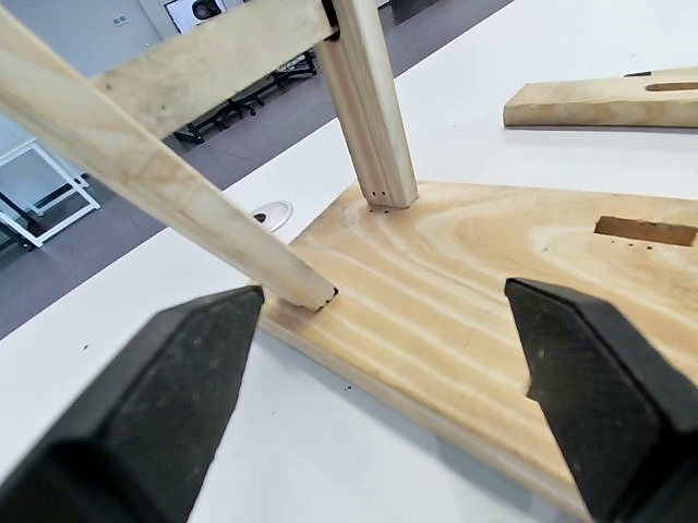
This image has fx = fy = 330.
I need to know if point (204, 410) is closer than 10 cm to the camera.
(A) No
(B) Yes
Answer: B
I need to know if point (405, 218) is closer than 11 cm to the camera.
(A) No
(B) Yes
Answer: A
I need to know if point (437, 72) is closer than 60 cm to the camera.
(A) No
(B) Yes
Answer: B
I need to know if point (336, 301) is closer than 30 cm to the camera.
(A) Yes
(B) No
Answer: A
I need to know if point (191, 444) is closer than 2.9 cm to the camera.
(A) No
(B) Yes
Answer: A
